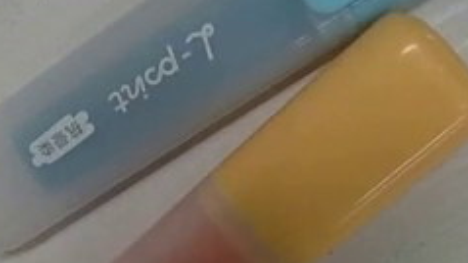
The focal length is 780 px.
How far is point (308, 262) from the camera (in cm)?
13.3
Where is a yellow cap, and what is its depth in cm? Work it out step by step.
Location: (398, 103)
Edges: (252, 229), (453, 53)
Apparent size = √((453 − 252)² + (229 − 53)²) = 267 px
Real size ≈ 4.1 cm
Depth = focal length × real size / apparent size = 780 × 4.1 / 267 = 12.0 cm
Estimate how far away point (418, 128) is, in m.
0.120
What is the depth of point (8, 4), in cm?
14.1
